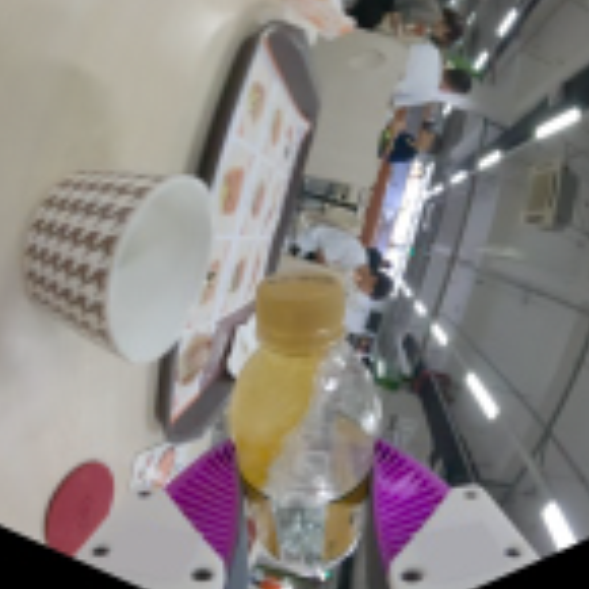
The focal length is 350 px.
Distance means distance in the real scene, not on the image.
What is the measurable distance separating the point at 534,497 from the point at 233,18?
4.36 meters

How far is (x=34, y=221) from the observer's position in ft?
0.37

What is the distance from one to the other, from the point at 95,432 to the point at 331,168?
607 millimetres

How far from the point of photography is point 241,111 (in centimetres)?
26.7

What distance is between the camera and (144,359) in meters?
0.14

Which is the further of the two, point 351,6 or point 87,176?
point 351,6

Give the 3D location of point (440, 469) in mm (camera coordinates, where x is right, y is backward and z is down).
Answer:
(2020, -4218, 2438)

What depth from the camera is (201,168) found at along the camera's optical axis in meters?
0.25

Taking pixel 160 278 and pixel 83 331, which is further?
pixel 160 278

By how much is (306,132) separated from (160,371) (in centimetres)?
39.5

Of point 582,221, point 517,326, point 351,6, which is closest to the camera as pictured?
point 351,6

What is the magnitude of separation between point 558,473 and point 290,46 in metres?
4.15

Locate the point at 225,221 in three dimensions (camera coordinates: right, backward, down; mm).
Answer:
(-63, -315, -67)

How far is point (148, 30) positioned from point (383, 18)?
2610mm

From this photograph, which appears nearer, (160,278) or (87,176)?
(87,176)

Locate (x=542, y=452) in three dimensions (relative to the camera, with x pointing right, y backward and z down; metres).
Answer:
(2.773, -2.954, 1.780)

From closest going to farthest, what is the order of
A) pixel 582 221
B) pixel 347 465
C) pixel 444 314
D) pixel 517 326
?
pixel 347 465 < pixel 582 221 < pixel 517 326 < pixel 444 314

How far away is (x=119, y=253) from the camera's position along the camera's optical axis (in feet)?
0.35

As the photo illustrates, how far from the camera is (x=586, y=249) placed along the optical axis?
294.9 centimetres

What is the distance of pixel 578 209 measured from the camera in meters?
3.13

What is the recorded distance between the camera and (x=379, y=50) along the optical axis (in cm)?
58.3

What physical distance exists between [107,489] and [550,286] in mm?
4753

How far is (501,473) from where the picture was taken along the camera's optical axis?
11.551 ft
